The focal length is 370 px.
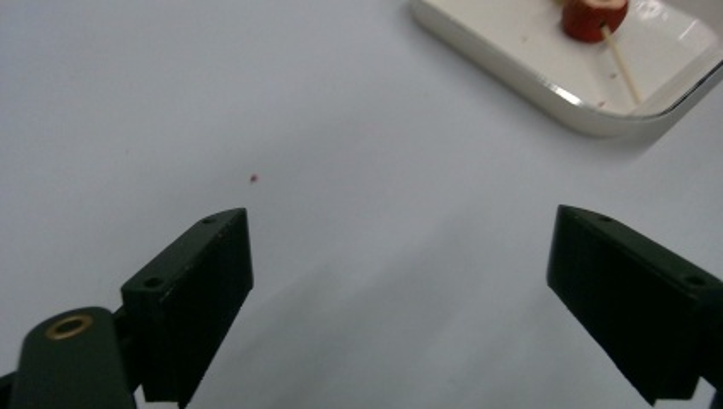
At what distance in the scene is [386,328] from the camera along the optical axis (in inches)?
4.75

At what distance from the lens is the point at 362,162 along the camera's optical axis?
0.156 metres

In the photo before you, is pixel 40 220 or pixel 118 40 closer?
pixel 40 220

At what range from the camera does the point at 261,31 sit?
7.90 inches

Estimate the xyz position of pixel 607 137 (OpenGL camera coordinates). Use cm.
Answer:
(11.1, 3.1, -16.6)

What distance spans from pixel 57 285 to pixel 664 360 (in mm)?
167

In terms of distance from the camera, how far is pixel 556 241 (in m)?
0.093

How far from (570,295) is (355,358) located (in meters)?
0.064

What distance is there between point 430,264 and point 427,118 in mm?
72

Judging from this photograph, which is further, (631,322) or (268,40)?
(268,40)

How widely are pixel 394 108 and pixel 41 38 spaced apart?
187 millimetres

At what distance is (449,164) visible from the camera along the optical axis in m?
0.157

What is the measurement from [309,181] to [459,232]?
0.062 metres

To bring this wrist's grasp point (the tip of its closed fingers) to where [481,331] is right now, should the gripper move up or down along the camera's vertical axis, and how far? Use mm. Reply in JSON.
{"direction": "down", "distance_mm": 34}

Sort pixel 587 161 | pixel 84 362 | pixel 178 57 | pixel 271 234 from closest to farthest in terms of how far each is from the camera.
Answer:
pixel 84 362 → pixel 271 234 → pixel 587 161 → pixel 178 57

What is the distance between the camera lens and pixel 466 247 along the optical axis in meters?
0.136

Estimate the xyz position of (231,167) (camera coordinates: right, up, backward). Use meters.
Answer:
(-0.054, 0.015, -0.152)

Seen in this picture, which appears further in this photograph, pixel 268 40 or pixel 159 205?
pixel 268 40

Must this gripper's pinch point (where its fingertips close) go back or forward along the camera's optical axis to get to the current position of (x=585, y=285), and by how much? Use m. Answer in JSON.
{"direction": "back", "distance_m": 0.030}

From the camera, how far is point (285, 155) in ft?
0.512

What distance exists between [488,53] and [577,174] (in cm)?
7.0

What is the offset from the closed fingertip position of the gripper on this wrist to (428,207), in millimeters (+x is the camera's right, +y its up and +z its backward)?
(17, 7, -32)

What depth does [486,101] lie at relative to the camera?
17.7cm

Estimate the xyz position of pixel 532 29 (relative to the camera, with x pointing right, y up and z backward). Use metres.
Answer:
(0.095, 0.098, -0.205)

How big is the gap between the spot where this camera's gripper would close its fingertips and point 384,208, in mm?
31

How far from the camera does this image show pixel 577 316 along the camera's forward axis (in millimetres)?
86

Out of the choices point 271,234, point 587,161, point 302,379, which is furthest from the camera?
point 587,161
